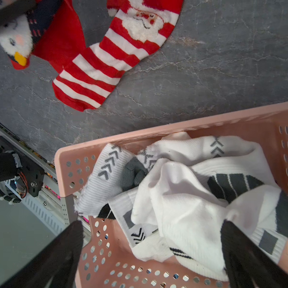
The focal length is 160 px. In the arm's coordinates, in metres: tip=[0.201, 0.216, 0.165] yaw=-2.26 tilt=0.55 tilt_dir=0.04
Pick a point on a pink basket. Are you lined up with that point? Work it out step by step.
Pink basket: at (243, 117)
Going straight down, the gripper lands at: (182, 184)
Gap right in the image ≈ 0.054 m
Gap up in the image ≈ 0.065 m
Image right, in the arm's axes = (cos(yaw), sin(yaw)) = (cos(-2.26), sin(-2.26)) = (-0.636, -0.772)
Image up, in the arm's axes = (-sin(yaw), cos(yaw)) = (0.772, -0.636)
Move = gap right × image right + gap up × image up = 0.054 × (-0.636, -0.772) + 0.065 × (0.772, -0.636) = (0.016, -0.083) m
Target = tip + move = (0.201, 0.216) + (0.016, -0.083) = (0.217, 0.133) m
Length of the move = √(0.016² + (-0.083)²) = 0.085 m
Lined up (within 0.02 m)? 0.085 ≥ 0.02, so no
